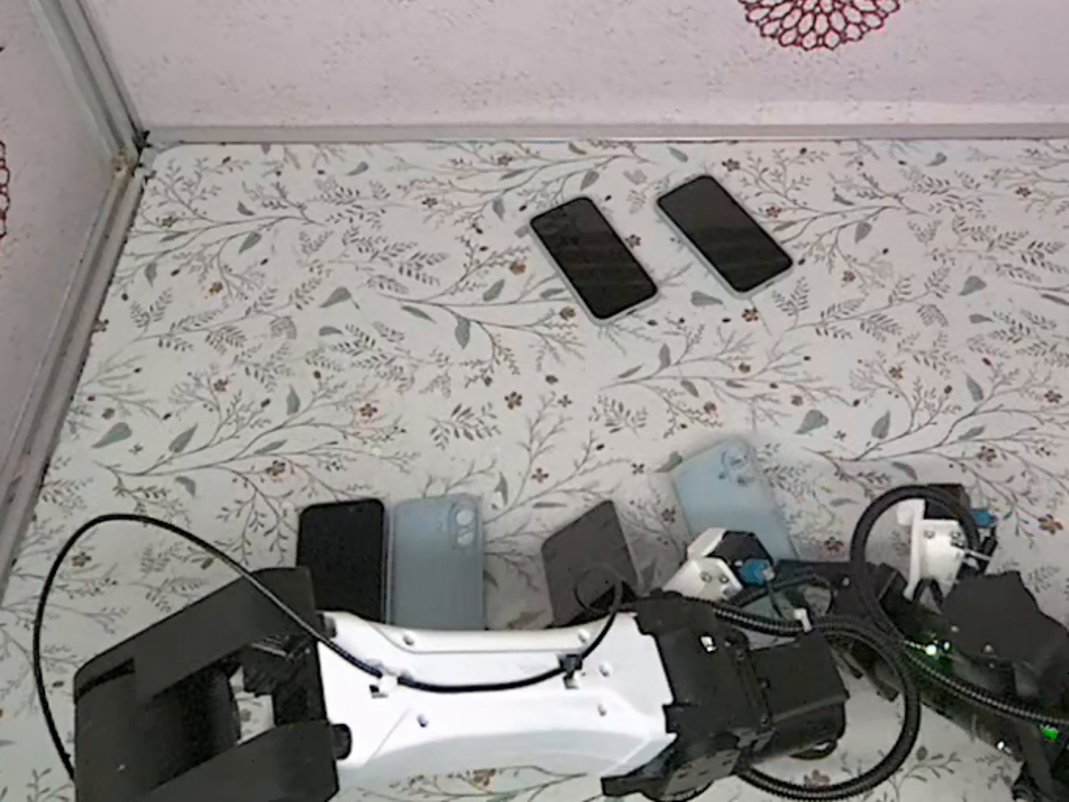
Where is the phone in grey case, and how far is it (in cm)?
(604, 272), 111.9 cm
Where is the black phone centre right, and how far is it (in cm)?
(728, 236), 114.5 cm
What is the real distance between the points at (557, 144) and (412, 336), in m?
0.274
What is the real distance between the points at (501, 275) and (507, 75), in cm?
23.5
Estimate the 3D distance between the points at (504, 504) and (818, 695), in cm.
38.7
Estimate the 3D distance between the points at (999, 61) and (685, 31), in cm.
33.5
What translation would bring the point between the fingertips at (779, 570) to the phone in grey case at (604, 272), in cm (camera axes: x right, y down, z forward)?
-13.4, -21.5, 26.0
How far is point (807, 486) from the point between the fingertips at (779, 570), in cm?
13.3
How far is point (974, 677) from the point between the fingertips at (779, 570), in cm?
20.3
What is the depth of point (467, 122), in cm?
126.6
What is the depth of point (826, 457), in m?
0.997
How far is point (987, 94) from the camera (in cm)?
125.9
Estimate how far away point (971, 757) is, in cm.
84.7
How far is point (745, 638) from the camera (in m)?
0.656
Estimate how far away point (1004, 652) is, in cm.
66.2
